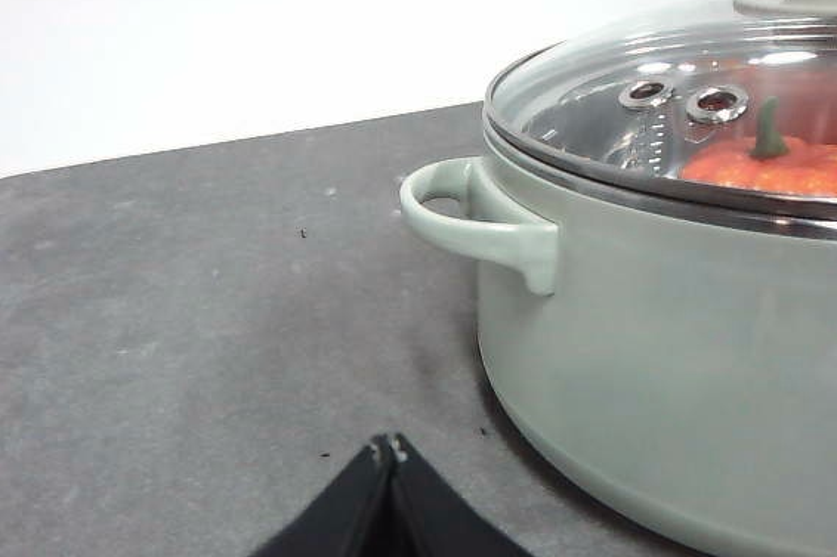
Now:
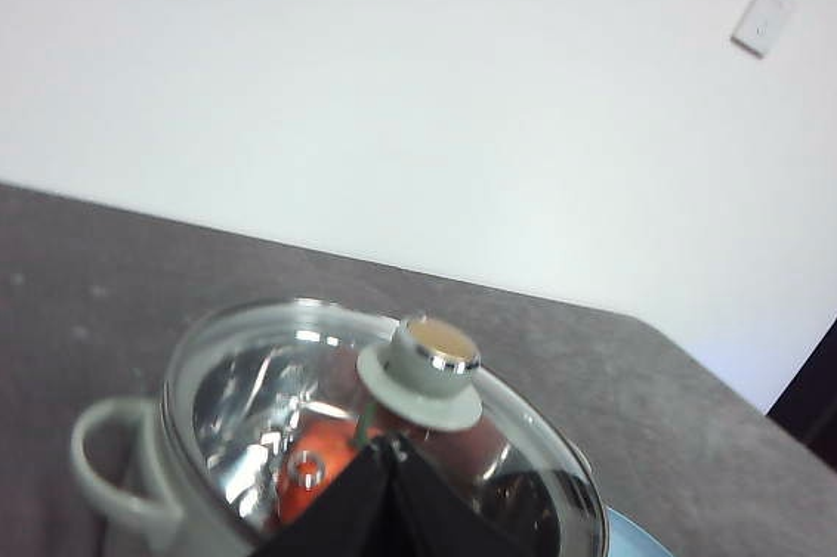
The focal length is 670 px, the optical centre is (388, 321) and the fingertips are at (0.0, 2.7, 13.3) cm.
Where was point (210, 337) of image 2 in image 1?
[520, 91]
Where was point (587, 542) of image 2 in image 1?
out of view
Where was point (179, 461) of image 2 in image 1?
[531, 168]
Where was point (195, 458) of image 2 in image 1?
[546, 153]
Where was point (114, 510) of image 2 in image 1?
[473, 241]
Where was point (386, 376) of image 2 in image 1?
out of view
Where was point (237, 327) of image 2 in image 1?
[546, 72]
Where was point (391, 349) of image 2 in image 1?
out of view
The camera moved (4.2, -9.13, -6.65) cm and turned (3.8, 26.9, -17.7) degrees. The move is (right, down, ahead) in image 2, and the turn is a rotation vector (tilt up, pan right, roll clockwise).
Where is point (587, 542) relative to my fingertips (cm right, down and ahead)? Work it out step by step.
Same point in image 1: out of view, so can't triangulate
Depth ~ 34.5 cm
Right of the camera = (x - centre x) * depth / focal length = (587 - 388) * 34.5 / 670 = 10.2 cm
Down from the camera = (y - centre y) * depth / focal length = (542 - 321) * 34.5 / 670 = 11.4 cm
Offset = (right, down, depth) - fingertips = (10.2, 11.4, 34.5) - (0.0, 2.7, 13.3) = (10.2, 8.7, 21.2) cm
Between the fingers? no
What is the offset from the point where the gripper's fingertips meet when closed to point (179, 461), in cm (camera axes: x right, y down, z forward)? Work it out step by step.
Same point in image 1: (531, 168)
Lens distortion: small
Without the rotation = (531, 168) rotated by (-3.8, -26.9, 17.7) degrees = (249, 216)
Shift in y = 216 - 461 = -245 px
Pixels from centre = 216 - 321 = -105 px
Depth = (focal length * move down - pixels from centre * move ahead) / shift = (670 * (-9.13) - (-105) * (-6.65)) / (-245) = (-6117.1 - 698.25) / (-245) = -6815.35 / (-245) = 27.8 cm
Right of the camera = (x - centre x) * depth / focal length = (179 - 388) * 27.8 / 670 = -8.7 cm
Down from the camera = (y - centre y) * depth / focal length = (461 - 321) * 27.8 / 670 = 5.8 cm
Offset = (right, down, depth) - fingertips = (-8.7, 5.8, 27.8) - (0.0, 2.7, 13.3) = (-8.7, 3.1, 14.5) cm
Between the fingers? no
